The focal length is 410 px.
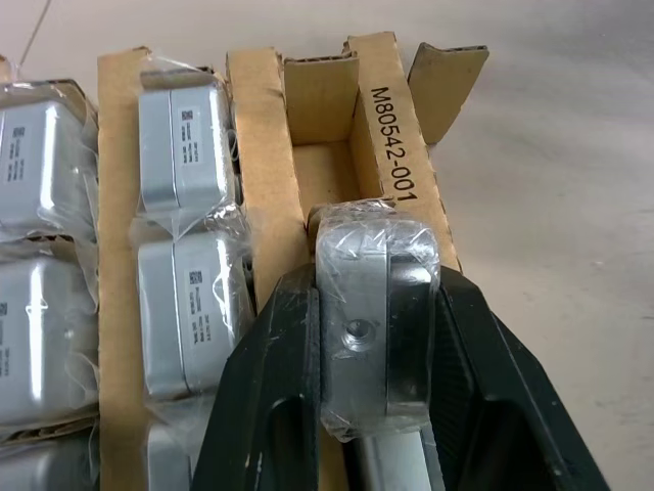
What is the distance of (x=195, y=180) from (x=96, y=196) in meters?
0.033

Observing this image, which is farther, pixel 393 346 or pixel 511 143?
pixel 511 143

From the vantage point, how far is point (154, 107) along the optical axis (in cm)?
11.8

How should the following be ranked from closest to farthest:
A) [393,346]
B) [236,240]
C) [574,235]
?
1. [393,346]
2. [236,240]
3. [574,235]

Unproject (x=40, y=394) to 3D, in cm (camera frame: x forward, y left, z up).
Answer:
(9.3, 6.7, -3.4)

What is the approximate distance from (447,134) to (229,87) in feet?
0.312

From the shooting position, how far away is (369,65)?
13.9 cm

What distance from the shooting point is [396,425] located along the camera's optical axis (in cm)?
8.4

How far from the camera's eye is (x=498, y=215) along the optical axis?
0.165 m

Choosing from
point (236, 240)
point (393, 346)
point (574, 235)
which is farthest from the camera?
point (574, 235)

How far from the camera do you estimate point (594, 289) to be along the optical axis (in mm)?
158

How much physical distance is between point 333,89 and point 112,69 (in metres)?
0.074

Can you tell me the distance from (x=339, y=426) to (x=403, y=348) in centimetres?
2.2

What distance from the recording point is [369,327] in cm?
8.0

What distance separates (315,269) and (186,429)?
0.046 m

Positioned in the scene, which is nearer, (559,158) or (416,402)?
(416,402)

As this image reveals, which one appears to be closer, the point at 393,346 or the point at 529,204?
the point at 393,346

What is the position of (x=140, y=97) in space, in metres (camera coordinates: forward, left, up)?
(0.120, 0.056, 0.045)

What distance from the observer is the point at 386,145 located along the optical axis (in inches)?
5.10

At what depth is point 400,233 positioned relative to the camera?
3.25 inches

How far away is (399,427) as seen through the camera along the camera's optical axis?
85 mm

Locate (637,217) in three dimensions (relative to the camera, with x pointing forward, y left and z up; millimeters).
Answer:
(169, -131, 13)

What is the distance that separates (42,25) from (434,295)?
21.7 cm
